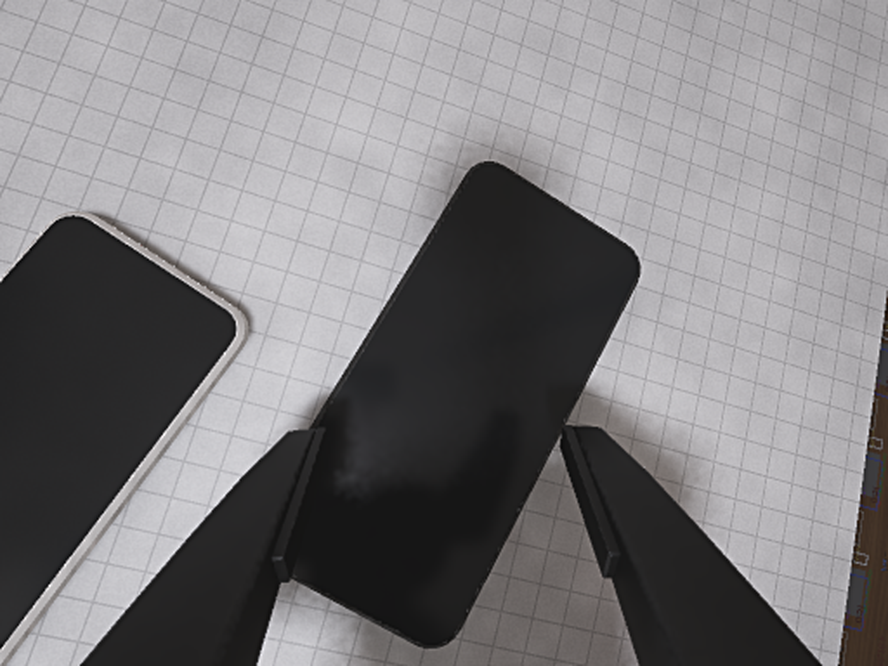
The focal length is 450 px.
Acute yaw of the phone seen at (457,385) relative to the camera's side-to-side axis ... 60°
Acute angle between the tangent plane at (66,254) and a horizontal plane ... 0°
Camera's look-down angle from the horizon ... 79°
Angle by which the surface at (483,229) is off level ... 0°
